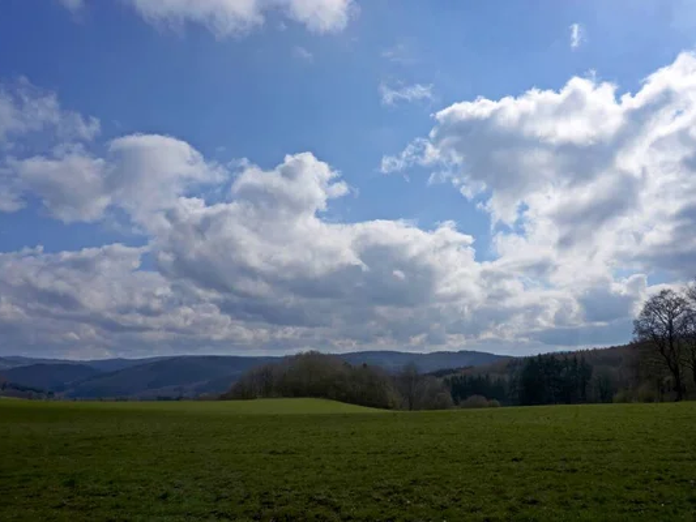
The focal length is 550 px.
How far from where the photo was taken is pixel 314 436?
33.0m

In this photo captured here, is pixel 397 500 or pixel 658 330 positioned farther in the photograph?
pixel 658 330

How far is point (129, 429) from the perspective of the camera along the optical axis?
39159 millimetres

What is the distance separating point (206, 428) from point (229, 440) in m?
8.95

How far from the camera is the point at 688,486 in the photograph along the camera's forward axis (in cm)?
1631

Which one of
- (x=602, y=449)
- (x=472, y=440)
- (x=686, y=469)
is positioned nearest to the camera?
(x=686, y=469)

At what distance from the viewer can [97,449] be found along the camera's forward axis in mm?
28596

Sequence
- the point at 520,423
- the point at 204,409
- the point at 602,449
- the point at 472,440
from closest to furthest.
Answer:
the point at 602,449 < the point at 472,440 < the point at 520,423 < the point at 204,409

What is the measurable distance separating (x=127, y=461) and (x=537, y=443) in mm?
18783

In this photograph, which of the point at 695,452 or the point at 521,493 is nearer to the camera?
the point at 521,493

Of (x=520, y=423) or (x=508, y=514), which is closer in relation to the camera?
(x=508, y=514)

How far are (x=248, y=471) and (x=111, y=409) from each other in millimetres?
52245

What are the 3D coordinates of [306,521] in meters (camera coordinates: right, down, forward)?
(-1.14, 7.08, 14.92)

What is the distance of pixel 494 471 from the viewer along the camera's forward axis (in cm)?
1966

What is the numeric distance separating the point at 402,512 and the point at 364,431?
20.8 m

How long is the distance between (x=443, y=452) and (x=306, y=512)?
1039 cm

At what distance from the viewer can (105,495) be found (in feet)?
59.7

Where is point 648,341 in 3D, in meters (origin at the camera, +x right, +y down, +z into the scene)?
(41.72, 11.21, 78.02)

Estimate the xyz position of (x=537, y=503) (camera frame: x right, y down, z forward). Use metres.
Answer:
(5.28, 6.77, 15.56)

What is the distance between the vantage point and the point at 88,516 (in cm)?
1587

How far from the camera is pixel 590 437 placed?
1055 inches

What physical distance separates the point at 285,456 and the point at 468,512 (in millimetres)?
12045

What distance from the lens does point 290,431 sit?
121 feet
